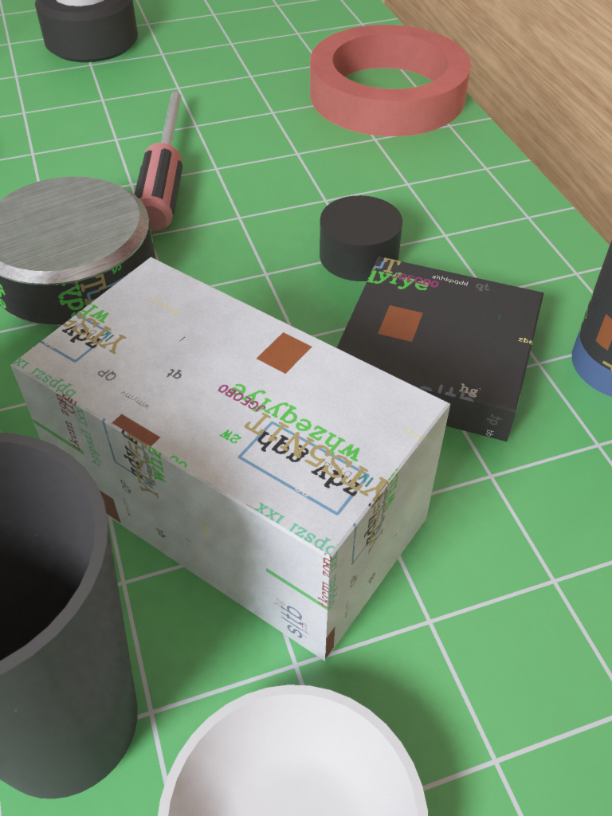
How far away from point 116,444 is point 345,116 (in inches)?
12.80

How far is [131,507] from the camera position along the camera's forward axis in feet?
0.990

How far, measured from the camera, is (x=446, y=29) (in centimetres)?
100.9

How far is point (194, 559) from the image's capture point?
297 mm

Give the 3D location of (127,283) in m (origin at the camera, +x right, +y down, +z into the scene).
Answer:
(-0.069, -0.048, 0.309)

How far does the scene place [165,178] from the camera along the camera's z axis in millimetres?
444

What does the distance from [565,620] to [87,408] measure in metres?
0.188

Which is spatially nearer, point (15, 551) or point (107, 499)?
point (15, 551)

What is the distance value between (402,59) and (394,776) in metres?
0.481

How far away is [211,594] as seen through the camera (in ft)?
0.994

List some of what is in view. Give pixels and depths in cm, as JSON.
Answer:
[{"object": "can", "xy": [68, 245], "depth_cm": 38.4}, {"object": "box", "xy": [448, 339], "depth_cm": 36.2}]

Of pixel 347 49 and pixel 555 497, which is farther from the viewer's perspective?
pixel 347 49

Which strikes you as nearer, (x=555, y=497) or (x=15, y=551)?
(x=15, y=551)

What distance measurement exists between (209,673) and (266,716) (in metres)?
0.033

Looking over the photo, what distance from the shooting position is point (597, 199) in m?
0.803

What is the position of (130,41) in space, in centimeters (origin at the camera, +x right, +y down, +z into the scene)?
(-12.7, -26.5, 58.1)

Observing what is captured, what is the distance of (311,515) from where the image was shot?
24.0 cm

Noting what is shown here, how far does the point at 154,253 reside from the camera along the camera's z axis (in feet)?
1.368
